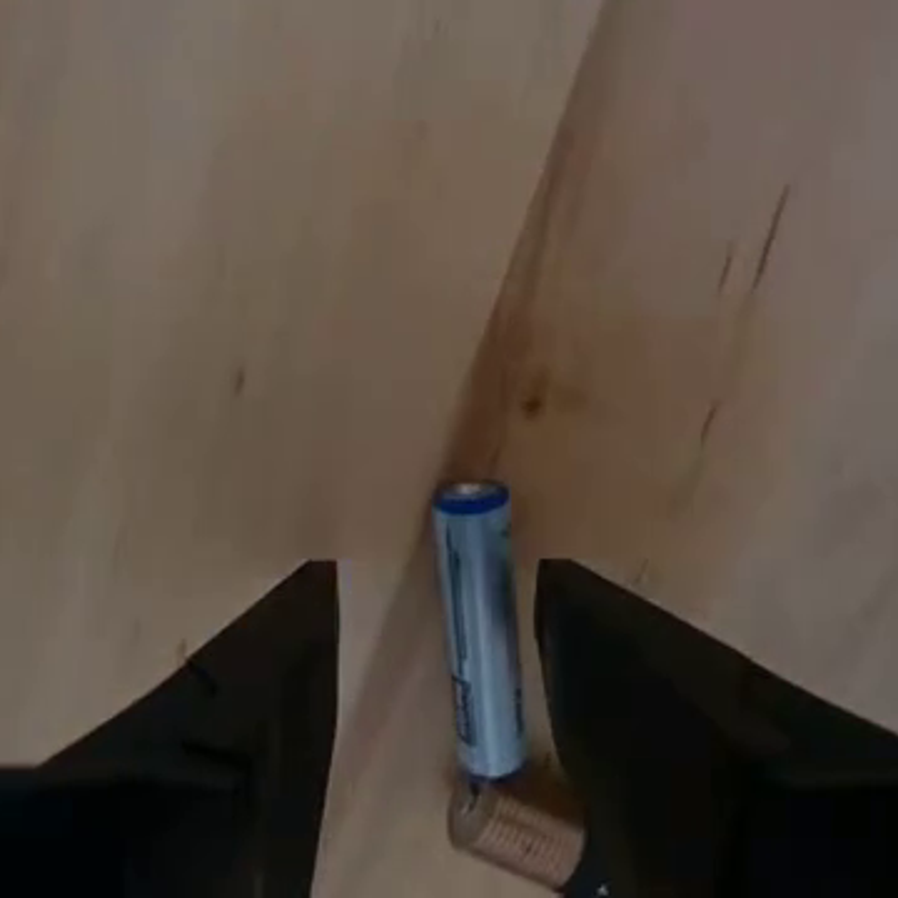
Would a line sliding down from the top of the photo reach the copper-coloured battery @ (527,824) before the blue-and-silver battery @ (477,627)? Answer: No
Sweeping your gaze down the frame from its upper edge, which would you notice first, the copper-coloured battery @ (527,824) or the blue-and-silver battery @ (477,627)? Answer: The blue-and-silver battery
